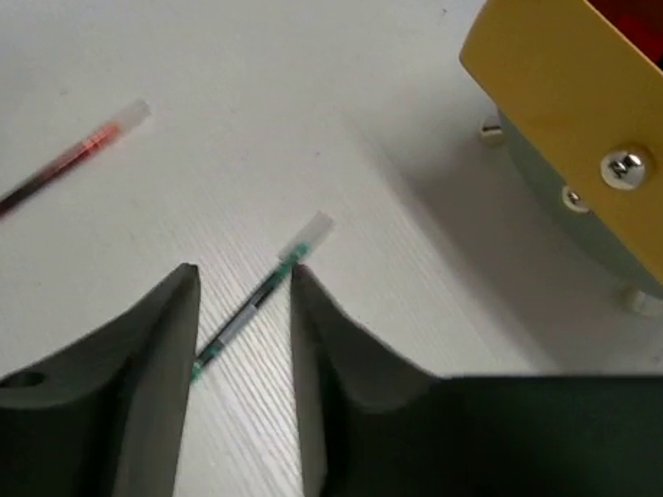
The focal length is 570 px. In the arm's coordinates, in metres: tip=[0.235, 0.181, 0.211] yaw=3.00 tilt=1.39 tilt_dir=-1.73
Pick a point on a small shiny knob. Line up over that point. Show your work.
Small shiny knob: pixel (624, 169)
Where the gripper would land: (207, 411)
Gap right in the picture ≈ 0.184 m
Gap up in the picture ≈ 0.090 m
Picture right, in the arm's axes = (cos(yaw), sin(yaw)) = (cos(3.00), sin(3.00)) = (-0.990, 0.141)
Picture up, in the arm's axes = (-sin(yaw), cos(yaw)) = (-0.141, -0.990)
Move = gap right · picture right + gap up · picture up = 0.184 · (-0.990, 0.141) + 0.090 · (-0.141, -0.990) = (-0.195, -0.063) m
Goal = tip + move = (0.235, 0.181) + (-0.195, -0.063) = (0.040, 0.118) m
Distance to move = √((-0.195)² + (-0.063)²) = 0.205 m
Already lined up (within 0.02 m)? 0.205 ≥ 0.02, so no
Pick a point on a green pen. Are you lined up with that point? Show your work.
Green pen: pixel (317, 228)
Where the gripper would land: (207, 411)
Gap right in the picture ≈ 0.066 m
Gap up in the picture ≈ 0.119 m
Picture right, in the arm's axes = (cos(yaw), sin(yaw)) = (cos(3.00), sin(3.00)) = (-0.990, 0.141)
Picture up, in the arm's axes = (-sin(yaw), cos(yaw)) = (-0.141, -0.990)
Move = gap right · picture right + gap up · picture up = 0.066 · (-0.990, 0.141) + 0.119 · (-0.141, -0.990) = (-0.082, -0.109) m
Goal = tip + move = (0.235, 0.181) + (-0.082, -0.109) = (0.153, 0.072) m
Distance to move = √((-0.082)² + (-0.109)²) = 0.136 m
Lined up (within 0.02 m)? 0.136 ≥ 0.02, so no
